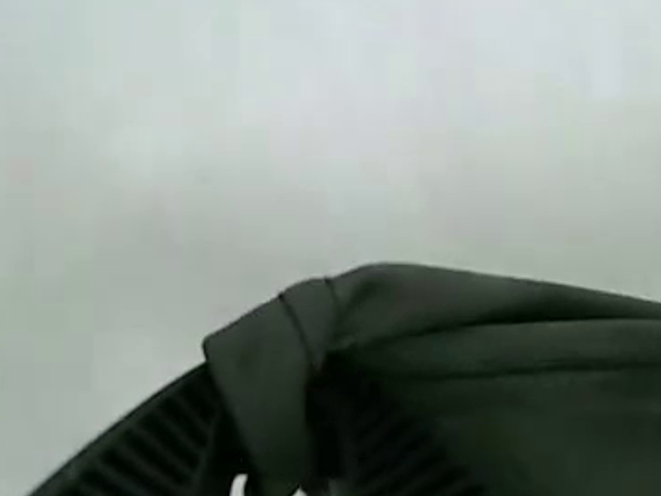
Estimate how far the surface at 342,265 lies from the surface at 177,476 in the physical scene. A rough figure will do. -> 19cm
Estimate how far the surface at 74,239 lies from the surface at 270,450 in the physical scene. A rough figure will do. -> 22cm
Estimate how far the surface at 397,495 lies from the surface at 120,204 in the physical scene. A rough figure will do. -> 24cm
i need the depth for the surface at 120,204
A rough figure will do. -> 31cm
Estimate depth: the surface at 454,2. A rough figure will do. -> 28cm
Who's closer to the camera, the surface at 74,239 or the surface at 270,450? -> the surface at 270,450
